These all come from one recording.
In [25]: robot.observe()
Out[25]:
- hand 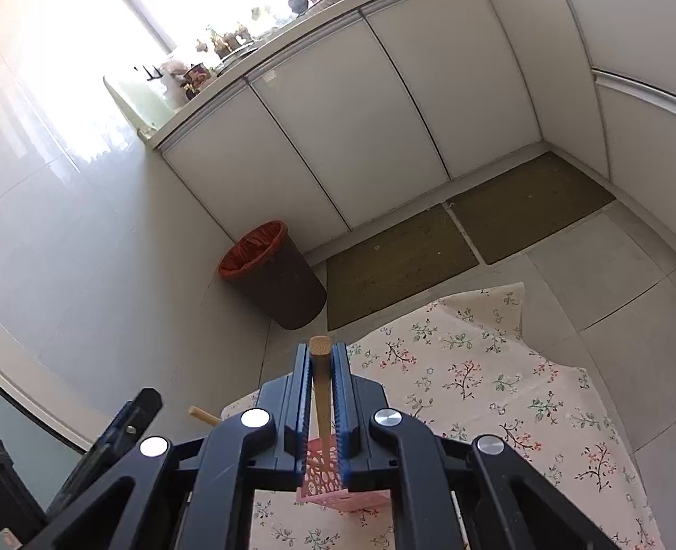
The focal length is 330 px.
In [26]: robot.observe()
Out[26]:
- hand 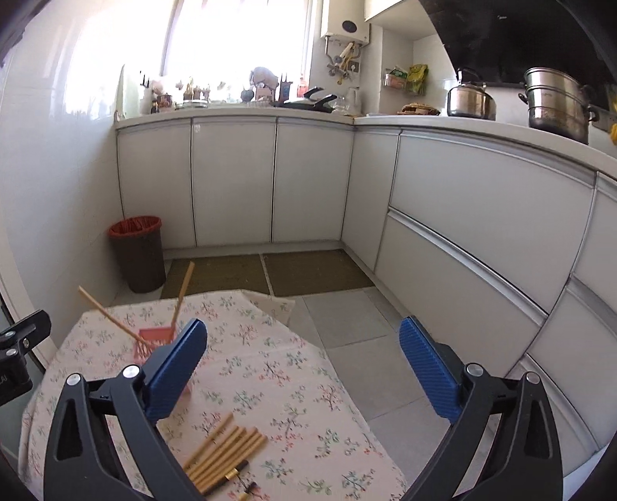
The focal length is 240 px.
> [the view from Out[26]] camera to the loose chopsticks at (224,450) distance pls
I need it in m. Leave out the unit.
0.235
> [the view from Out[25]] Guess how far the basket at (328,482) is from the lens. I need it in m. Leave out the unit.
0.311
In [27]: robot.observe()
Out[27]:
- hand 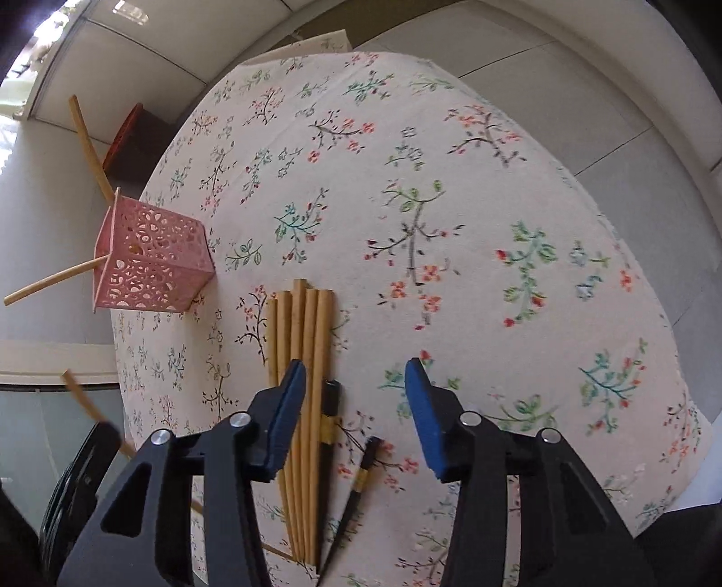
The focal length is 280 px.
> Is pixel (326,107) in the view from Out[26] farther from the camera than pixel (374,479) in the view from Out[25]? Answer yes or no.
yes
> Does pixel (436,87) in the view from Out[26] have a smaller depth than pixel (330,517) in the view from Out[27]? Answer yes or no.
no
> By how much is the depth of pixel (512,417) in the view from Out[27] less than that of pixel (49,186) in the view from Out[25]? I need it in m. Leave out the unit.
0.410
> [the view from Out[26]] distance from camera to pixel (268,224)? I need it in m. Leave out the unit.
1.241
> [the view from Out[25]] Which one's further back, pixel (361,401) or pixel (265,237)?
pixel (265,237)
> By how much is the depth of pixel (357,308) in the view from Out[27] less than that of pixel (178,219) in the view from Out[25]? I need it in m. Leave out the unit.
0.794
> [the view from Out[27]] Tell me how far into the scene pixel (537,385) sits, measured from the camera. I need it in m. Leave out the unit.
0.115
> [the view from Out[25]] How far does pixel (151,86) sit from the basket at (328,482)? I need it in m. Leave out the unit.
1.440
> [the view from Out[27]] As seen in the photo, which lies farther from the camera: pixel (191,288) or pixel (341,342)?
pixel (191,288)
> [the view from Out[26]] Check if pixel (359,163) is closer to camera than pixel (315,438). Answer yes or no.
no
